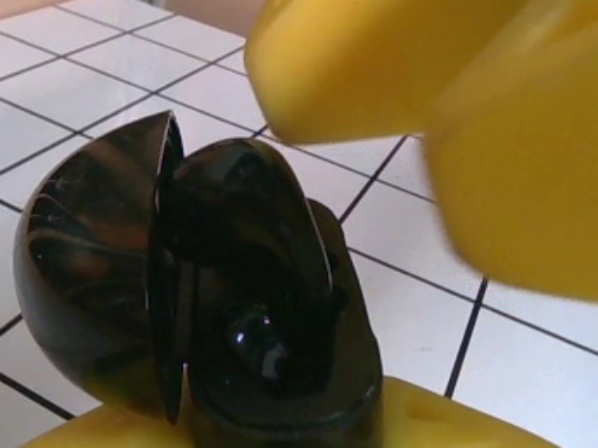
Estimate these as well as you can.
From the viewpoint of this shot, is the black charging case at (x=235, y=320) under 100 millimeters away? yes
From the viewpoint of this shot, is the spot at pixel (x=7, y=326) under 100 millimeters away? no
From the viewpoint of this shot, is the spot at pixel (x=147, y=388) under 100 millimeters away? yes
From the viewpoint of this shot, is the spot at pixel (x=372, y=187) under 210 millimeters away? no
